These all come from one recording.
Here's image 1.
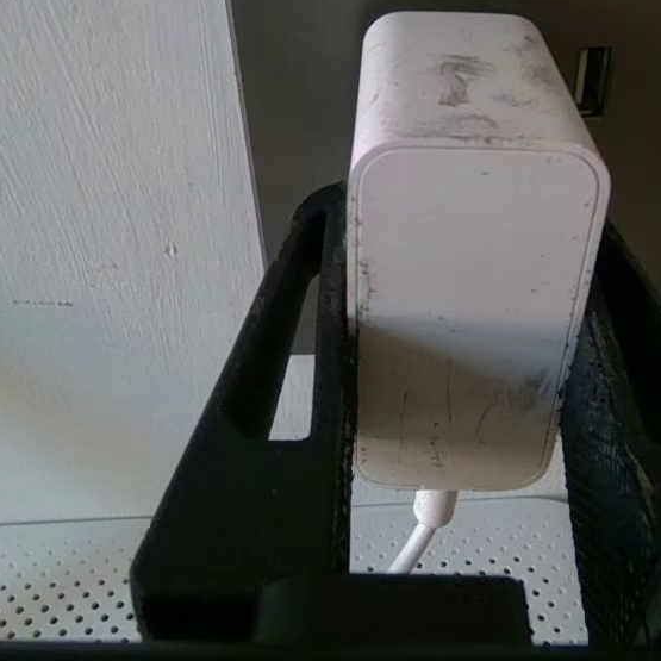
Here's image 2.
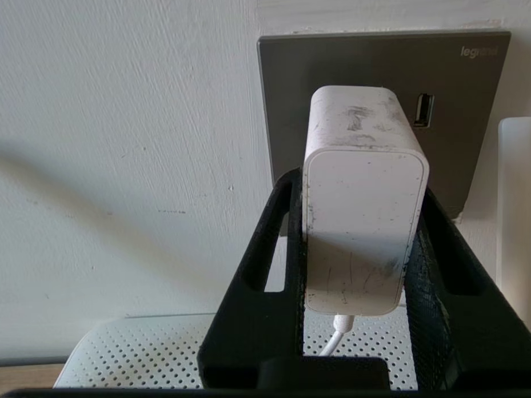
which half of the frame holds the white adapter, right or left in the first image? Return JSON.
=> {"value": "right"}
